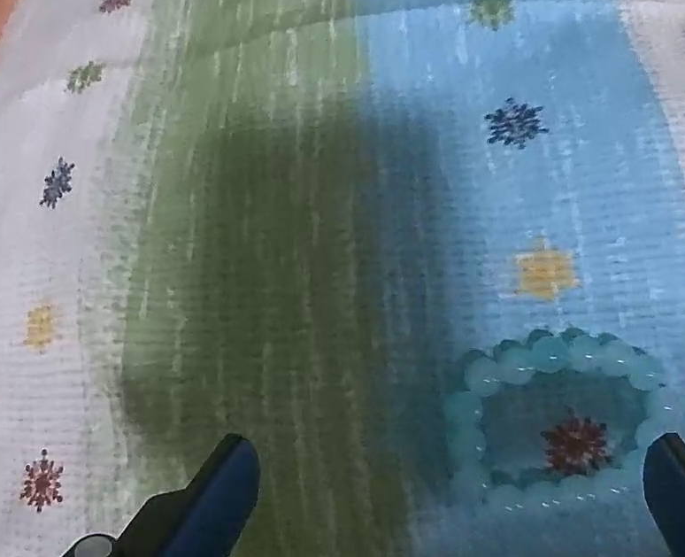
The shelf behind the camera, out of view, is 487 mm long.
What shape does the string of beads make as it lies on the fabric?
A rounded, closed loop

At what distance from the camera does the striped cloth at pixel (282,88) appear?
Depth: 20.8 cm.

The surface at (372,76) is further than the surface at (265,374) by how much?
The surface at (372,76) is 3.8 cm farther back.

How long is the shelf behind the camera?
The shelf behind the camera is 487 mm long.

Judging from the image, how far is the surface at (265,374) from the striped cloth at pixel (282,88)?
About 11.3 cm, straight-line.

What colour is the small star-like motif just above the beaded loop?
Yellow

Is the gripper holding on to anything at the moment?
No, the gripper's jaws are open and not holding anything.

